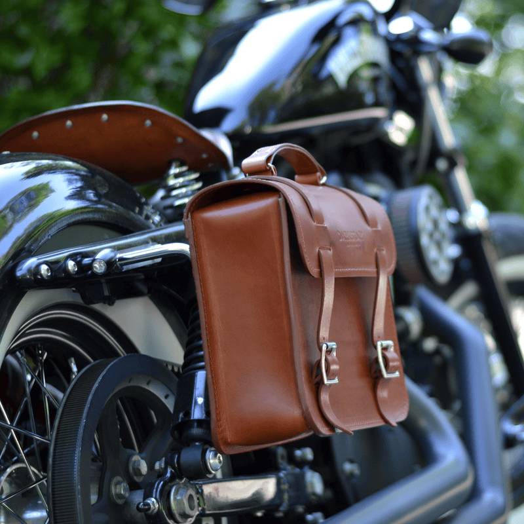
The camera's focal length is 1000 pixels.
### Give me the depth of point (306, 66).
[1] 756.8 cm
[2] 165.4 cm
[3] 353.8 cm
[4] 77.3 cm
2

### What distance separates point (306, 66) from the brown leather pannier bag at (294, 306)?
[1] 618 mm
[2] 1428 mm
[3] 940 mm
1

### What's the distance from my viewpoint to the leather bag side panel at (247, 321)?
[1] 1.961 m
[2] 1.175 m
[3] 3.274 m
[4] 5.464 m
2

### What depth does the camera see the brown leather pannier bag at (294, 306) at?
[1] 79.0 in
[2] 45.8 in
2

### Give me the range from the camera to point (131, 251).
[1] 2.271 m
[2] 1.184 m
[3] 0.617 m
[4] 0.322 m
2

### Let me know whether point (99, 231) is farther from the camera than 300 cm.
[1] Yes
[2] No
2

